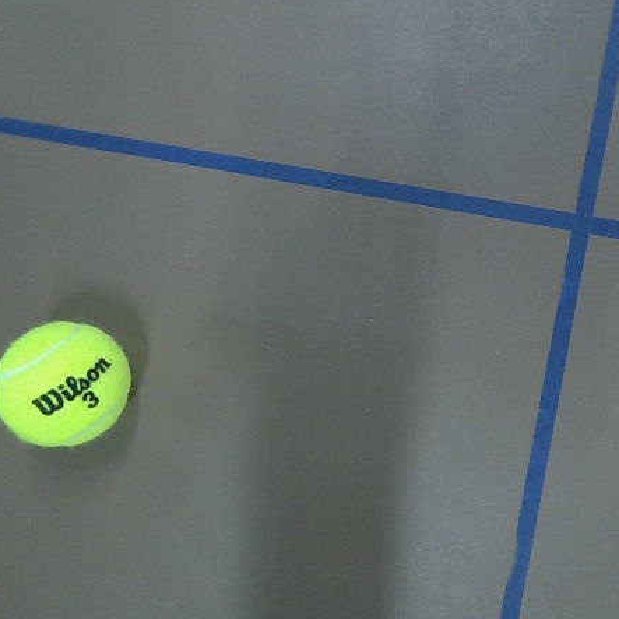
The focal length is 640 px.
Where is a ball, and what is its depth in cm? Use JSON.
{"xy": [63, 375], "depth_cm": 33.3}
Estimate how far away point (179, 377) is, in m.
0.389
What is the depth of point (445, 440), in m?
0.372
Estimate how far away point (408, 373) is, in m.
0.376
